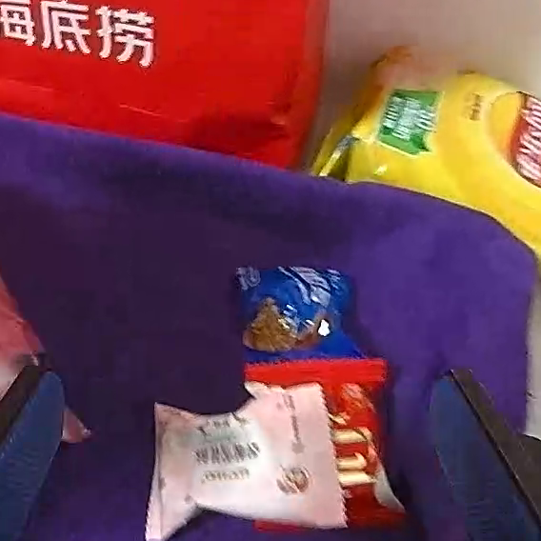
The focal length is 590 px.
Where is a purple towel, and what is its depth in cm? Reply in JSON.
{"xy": [117, 241], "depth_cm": 27.8}
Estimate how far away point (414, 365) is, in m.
0.24
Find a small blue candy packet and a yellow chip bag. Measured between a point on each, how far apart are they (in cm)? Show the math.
Small blue candy packet: at (291, 306), depth ≈ 24.2 cm
Yellow chip bag: at (466, 138), depth ≈ 28.3 cm
Difference in the image plane ≈ 12.1 cm
Depth difference = 28.3 - 24.2 = 4.1 cm
Straight-line distance = √(difference in the image plane² + depth difference²) = √(12.1² + 4.1²) = 12.8 cm
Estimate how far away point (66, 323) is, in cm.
24.8
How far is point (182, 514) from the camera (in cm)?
18.6
